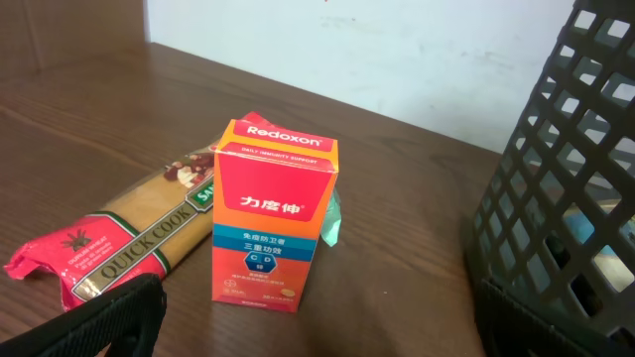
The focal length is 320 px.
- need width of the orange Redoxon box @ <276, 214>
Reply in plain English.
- In reality, the orange Redoxon box @ <276, 214> is 6.7 cm wide.
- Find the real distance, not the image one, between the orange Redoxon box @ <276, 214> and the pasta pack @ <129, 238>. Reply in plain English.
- Measured point to point, the orange Redoxon box @ <276, 214> and the pasta pack @ <129, 238> are 13.2 cm apart.
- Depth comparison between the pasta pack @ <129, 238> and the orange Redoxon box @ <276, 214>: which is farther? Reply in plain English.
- Of the pair the pasta pack @ <129, 238> and the orange Redoxon box @ <276, 214>, the one farther out is the pasta pack.
